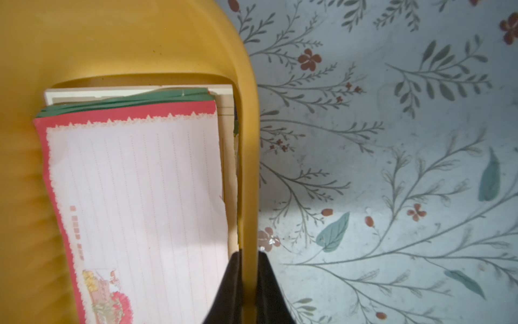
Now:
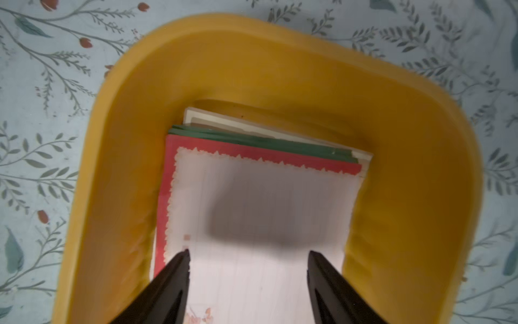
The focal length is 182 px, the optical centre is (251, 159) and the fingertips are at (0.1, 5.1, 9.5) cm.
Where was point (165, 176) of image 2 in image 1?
[43, 157]
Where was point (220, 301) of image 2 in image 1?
[119, 264]
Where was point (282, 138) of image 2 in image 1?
[130, 94]
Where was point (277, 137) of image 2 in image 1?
[125, 95]
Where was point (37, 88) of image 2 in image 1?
out of view
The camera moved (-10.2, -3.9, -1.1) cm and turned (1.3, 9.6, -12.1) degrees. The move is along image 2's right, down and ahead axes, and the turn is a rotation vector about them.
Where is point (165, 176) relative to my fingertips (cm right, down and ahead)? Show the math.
In image 1: (43, 157)
Lens distortion: small
Corrected for the turn = (43, 157) rotated by (-1.3, -9.6, 12.1) degrees = (-37, 103)
Disparity in x = -37 - 165 = -202 px
Pixels from centre = -37 - 251 = -288 px
Depth = (focal length * move right - pixels from centre * move ahead) / disparity = (182 * (-10.2) - (-288) * (-1.1)) / (-202) = (-1856.4 - 316.8) / (-202) = -2173.2 / (-202) = 10.8 cm
Right of the camera = (x - centre x) * depth / focal length = (165 - 251) * 10.8 / 182 = -5.1 cm
Down from the camera = (y - centre y) * depth / focal length = (176 - 159) * 10.8 / 182 = 1.0 cm
Offset = (right, down, depth) - fingertips = (-5.1, 1.0, 10.8) - (0.1, 5.1, 9.5) = (-5.2, -4.1, 1.3) cm
Between the fingers? no
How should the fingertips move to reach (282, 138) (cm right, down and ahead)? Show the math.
In image 1: (130, 94)
Lens distortion: small
Corrected for the turn = (130, 94) rotated by (-1.3, -9.6, 12.1) degrees = (101, 60)
Disparity in x = 101 - 282 = -181 px
Pixels from centre = 101 - 251 = -150 px
Depth = (focal length * move right - pixels from centre * move ahead) / disparity = (182 * (-10.2) - (-150) * (-1.1)) / (-181) = (-1856.4 - 165) / (-181) = -2021.4 / (-181) = 11.2 cm
Right of the camera = (x - centre x) * depth / focal length = (282 - 251) * 11.2 / 182 = 1.9 cm
Down from the camera = (y - centre y) * depth / focal length = (138 - 159) * 11.2 / 182 = -1.3 cm
Offset = (right, down, depth) - fingertips = (1.9, -1.3, 11.2) - (0.1, 5.1, 9.5) = (1.8, -6.4, 1.7) cm
Between the fingers? no
